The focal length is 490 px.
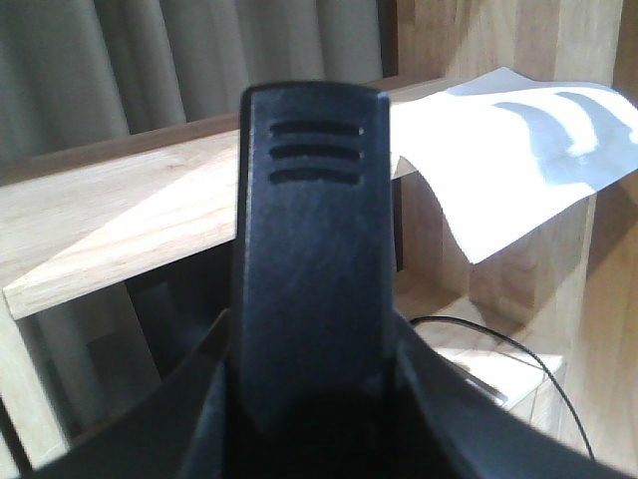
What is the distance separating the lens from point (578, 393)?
27.87 inches

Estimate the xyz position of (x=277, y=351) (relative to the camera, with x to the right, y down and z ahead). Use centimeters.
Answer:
(-0.5, 2.3, 8.5)

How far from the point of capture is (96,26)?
1.869 ft

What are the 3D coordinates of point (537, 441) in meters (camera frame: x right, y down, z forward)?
(0.029, 0.028, 0.062)

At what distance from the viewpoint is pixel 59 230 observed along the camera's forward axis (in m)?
0.29

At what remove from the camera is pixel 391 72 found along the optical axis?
30.89 inches

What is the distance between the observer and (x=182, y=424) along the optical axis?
70mm

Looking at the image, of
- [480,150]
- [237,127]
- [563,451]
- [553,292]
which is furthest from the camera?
[553,292]

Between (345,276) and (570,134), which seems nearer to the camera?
(345,276)

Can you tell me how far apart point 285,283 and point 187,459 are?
3.5 centimetres

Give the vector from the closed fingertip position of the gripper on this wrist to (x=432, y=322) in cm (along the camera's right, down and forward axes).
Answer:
(17.9, 12.3, 59.6)

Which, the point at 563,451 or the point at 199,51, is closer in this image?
the point at 563,451

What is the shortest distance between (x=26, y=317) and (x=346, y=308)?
0.23 m

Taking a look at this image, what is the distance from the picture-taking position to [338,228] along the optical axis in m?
0.09

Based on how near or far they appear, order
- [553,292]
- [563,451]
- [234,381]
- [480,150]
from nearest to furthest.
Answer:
[563,451], [234,381], [480,150], [553,292]

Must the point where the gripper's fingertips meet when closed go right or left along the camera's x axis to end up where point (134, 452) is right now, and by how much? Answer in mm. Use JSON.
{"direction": "left", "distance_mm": 21}

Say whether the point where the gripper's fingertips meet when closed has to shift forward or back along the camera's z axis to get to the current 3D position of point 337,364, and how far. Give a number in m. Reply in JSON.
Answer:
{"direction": "back", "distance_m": 0.035}

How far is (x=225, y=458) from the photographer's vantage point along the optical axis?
2.47 inches

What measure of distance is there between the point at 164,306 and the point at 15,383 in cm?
34.3

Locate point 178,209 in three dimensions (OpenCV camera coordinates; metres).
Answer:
(-0.080, -0.005, 0.307)

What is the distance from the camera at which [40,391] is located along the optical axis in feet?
0.80

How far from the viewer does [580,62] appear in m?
0.52

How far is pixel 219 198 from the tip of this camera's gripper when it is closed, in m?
0.21

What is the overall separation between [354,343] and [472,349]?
62.4 cm

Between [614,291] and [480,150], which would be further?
[614,291]

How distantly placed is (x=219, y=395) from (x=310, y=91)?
5.6cm

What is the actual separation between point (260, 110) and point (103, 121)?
55.8 cm
